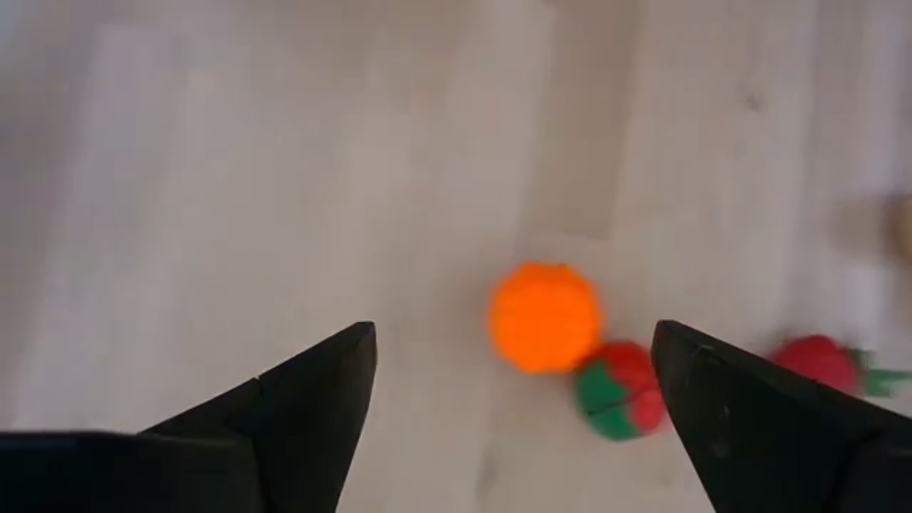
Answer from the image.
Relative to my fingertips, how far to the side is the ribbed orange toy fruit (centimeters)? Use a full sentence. The TCP must translate sideways to align with the ribbed orange toy fruit, by 2.6 cm to the right.
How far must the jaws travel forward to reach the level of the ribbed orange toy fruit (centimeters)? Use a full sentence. In the pointing direction, the distance still to close between the jaws and the ribbed orange toy fruit is 7.9 cm.
